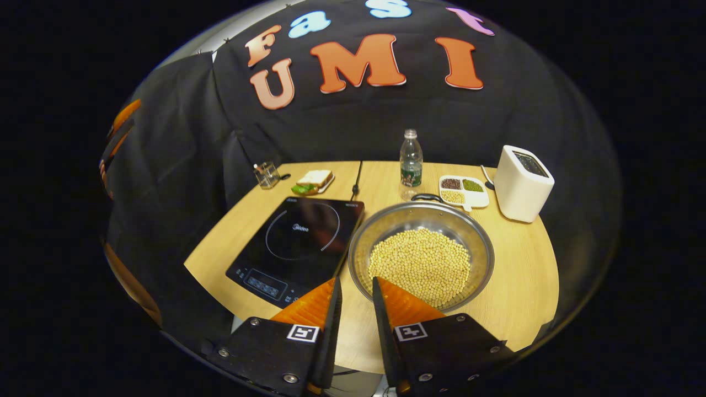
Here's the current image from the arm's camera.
At what distance from the camera does the plate @ (325, 187) appear? I need it in millimeters.
=> 589
Work out how far the spot at pixel (412, 175) is from the camera's viewpoint. I need it in millimeters.
=> 420
Check: the dark handle @ (423, 196) nearer than 600 mm to camera?
=> Yes.
